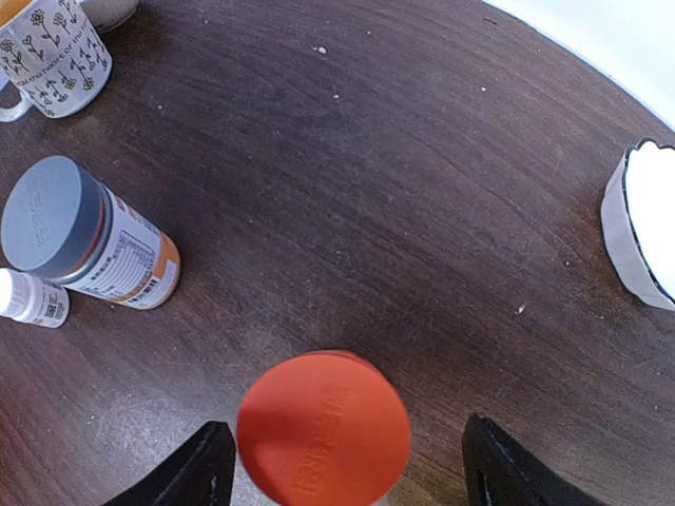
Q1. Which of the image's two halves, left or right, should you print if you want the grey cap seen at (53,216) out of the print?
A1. right

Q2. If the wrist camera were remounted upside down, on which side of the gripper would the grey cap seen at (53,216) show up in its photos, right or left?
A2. right

